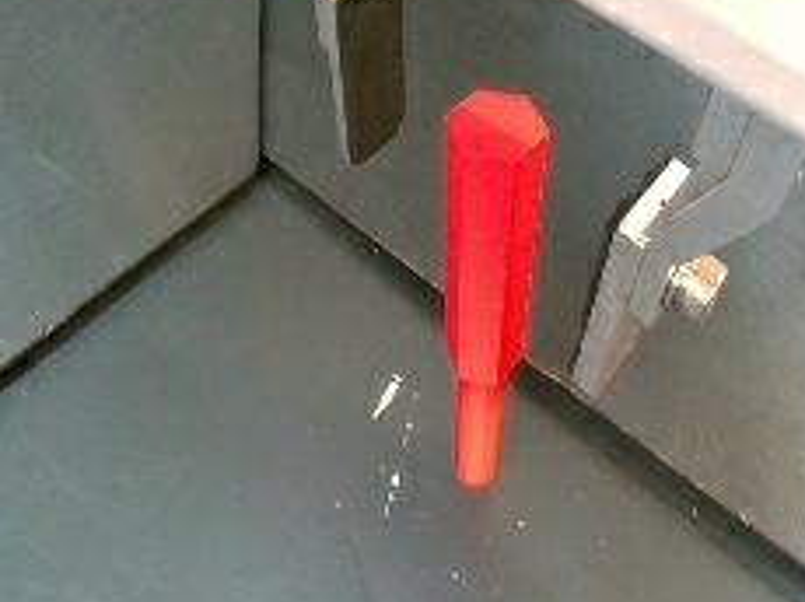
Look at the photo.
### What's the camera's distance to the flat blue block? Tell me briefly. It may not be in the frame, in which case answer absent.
absent

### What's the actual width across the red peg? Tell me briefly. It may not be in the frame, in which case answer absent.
I'd say 2.2cm.

